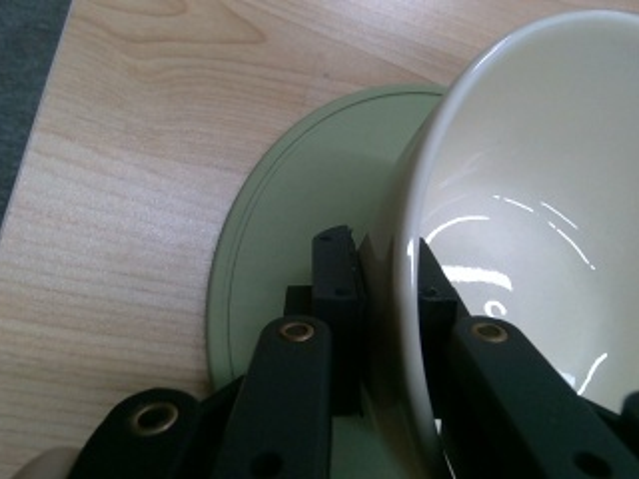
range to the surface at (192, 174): 0.124 m
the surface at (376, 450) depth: 0.110 m
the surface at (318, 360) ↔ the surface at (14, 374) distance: 0.081 m
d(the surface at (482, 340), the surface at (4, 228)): 0.112 m
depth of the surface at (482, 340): 0.068 m
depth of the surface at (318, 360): 0.065 m
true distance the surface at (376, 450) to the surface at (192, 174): 0.089 m
